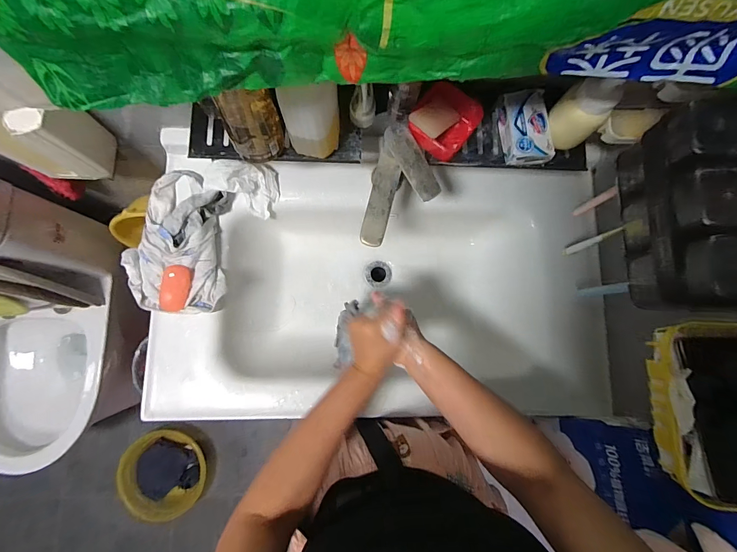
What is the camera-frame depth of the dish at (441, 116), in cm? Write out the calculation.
Edge pixels: (465, 92), (421, 148)
Real span across the view ≈ 10.2 cm
Span in the image = √((465 − 421)² + (148 − 92)²) = 71 px
Focal length ≈ 350 px
Depth = focal length × real span / span in the image = 350 × 10.2 / 71 = 50.3 cm
